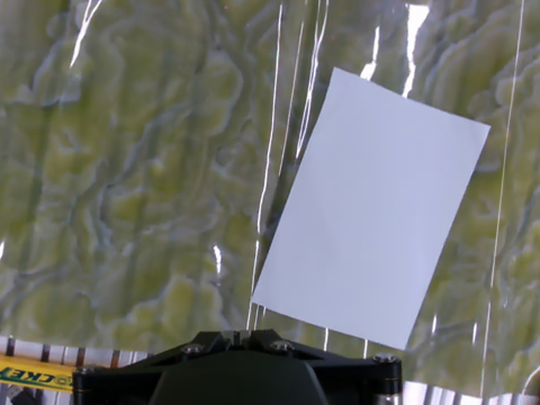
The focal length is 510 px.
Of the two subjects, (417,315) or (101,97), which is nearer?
(101,97)

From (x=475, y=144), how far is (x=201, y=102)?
343 mm

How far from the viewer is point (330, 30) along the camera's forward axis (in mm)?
609

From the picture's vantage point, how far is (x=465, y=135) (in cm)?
65.0

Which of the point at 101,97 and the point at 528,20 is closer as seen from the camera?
the point at 101,97

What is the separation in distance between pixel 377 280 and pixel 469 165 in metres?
0.184

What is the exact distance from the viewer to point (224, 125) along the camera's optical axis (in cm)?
59.7

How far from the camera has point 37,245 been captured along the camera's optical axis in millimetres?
572

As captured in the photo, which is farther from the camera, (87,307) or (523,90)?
(523,90)

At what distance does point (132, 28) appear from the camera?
0.571 m

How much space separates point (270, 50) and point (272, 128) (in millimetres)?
91

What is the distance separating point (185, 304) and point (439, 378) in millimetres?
342

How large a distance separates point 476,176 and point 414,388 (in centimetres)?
28.3

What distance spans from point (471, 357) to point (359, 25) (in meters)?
0.441

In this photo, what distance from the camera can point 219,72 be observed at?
59.1 cm

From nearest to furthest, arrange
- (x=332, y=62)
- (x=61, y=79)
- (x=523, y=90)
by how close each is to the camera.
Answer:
(x=61, y=79) < (x=332, y=62) < (x=523, y=90)

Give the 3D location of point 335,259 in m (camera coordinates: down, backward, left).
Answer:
(0.070, -0.634, -0.081)

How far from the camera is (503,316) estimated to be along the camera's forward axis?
677 millimetres

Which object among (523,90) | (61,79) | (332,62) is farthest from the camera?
(523,90)

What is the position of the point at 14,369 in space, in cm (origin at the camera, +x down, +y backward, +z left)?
(19.1, -56.5, 29.2)

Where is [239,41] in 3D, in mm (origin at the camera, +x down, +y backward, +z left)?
(-187, -592, 36)

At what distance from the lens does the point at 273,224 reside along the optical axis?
0.616 m

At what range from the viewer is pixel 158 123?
586mm
